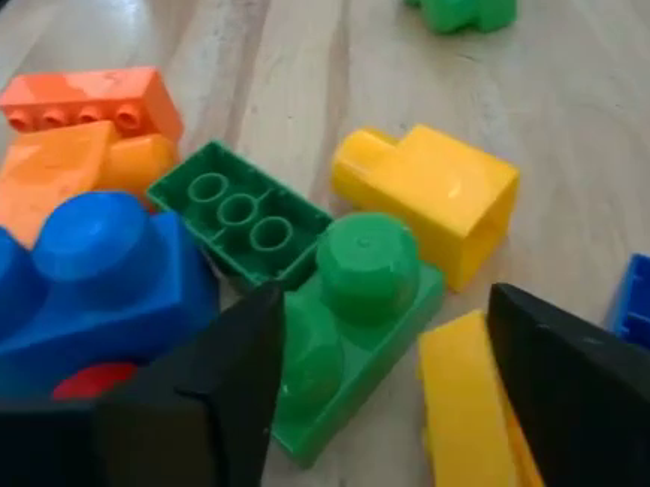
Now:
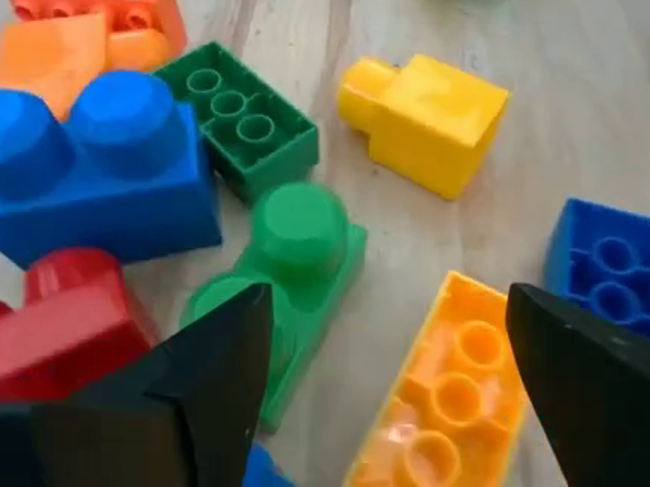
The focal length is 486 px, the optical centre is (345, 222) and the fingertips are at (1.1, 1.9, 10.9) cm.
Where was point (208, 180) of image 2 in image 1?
[202, 298]
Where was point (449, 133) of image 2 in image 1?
[444, 220]
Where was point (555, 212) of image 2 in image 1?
[609, 280]
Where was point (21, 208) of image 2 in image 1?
out of view
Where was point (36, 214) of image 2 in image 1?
[9, 356]
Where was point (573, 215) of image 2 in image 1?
[634, 274]
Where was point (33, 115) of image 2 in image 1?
out of view
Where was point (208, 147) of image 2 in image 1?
[213, 262]
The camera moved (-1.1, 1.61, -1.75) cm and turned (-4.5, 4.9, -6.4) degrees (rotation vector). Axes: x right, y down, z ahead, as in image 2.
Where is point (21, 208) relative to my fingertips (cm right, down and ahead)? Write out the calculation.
Same point in image 1: out of view, so can't triangulate
Depth: about 12.5 cm
Right of the camera = (x - centre x) * depth / focal length = (21 - 345) * 12.5 / 486 = -8.3 cm
Down from the camera = (y - centre y) * depth / focal length = (208 - 222) * 12.5 / 486 = -0.4 cm
Offset = (right, down, depth) - fingertips = (-8.3, -0.4, 12.5) - (1.1, 1.9, 10.9) = (-9.4, -2.3, 1.6) cm
Would closing now pinch that exact spot? no
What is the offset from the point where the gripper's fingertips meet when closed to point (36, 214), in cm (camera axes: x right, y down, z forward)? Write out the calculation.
Same point in image 1: (9, 356)
Lens distortion: small
Without the rotation = (9, 356) rotated by (4.5, -4.9, 6.4) degrees = (-62, 281)
Disparity in x = -62 - 36 = -98 px
Pixels from centre = -62 - 345 = -407 px
Depth = (focal length * move right - pixels from centre * move ahead) / disparity = (486 * (-1.1) - (-407) * (-1.75)) / (-98) = (-534.6 - 712.25) / (-98) = -1246.85 / (-98) = 12.7 cm
Right of the camera = (x - centre x) * depth / focal length = (36 - 345) * 12.7 / 486 = -8.1 cm
Down from the camera = (y - centre y) * depth / focal length = (214 - 222) * 12.7 / 486 = -0.2 cm
Offset = (right, down, depth) - fingertips = (-8.1, -0.2, 12.7) - (1.1, 1.9, 10.9) = (-9.2, -2.1, 1.8) cm
Would closing now pinch that exact spot? no
